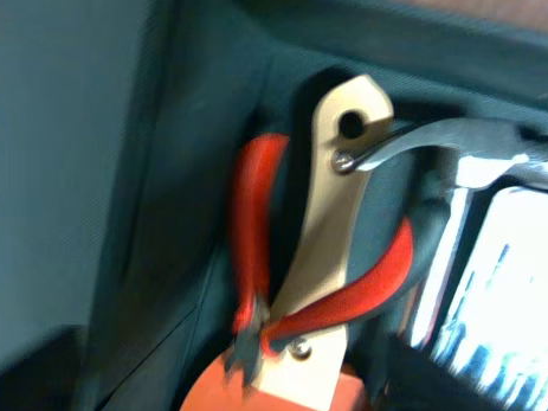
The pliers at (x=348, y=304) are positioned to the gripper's right.
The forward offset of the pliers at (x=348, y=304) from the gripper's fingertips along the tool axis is 3.1 centimeters.
